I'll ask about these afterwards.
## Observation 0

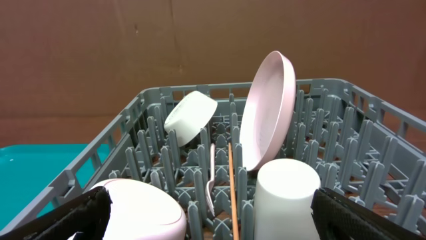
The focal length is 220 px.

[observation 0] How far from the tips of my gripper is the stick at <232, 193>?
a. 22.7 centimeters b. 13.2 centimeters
a
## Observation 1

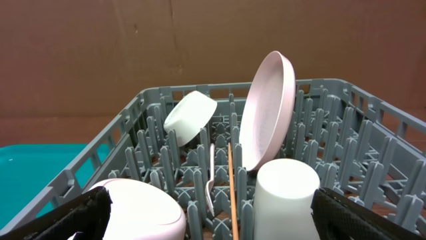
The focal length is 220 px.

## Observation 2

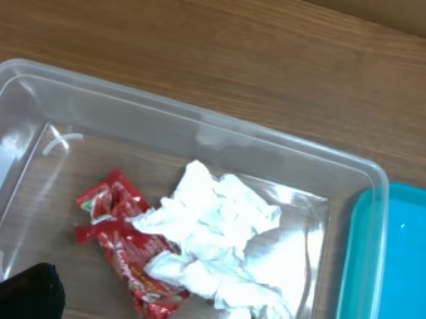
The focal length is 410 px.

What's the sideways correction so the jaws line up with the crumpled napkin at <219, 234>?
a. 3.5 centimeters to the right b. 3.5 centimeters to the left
b
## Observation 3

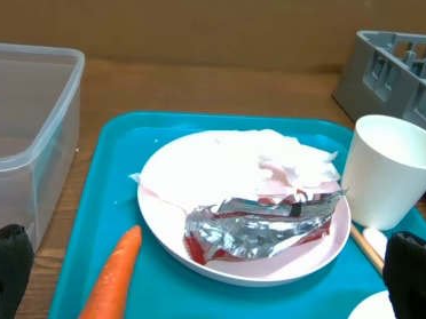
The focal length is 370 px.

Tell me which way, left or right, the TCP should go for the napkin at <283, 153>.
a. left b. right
b
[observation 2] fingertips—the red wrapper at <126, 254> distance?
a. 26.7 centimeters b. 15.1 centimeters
a
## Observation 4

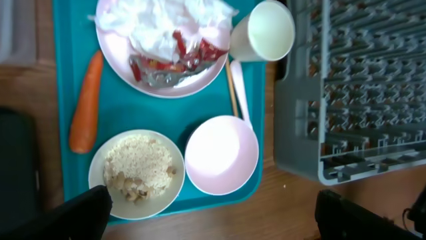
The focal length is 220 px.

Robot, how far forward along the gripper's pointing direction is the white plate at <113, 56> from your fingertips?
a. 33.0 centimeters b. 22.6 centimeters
b
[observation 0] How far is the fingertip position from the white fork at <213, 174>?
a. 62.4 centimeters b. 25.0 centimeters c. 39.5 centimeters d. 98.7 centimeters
b
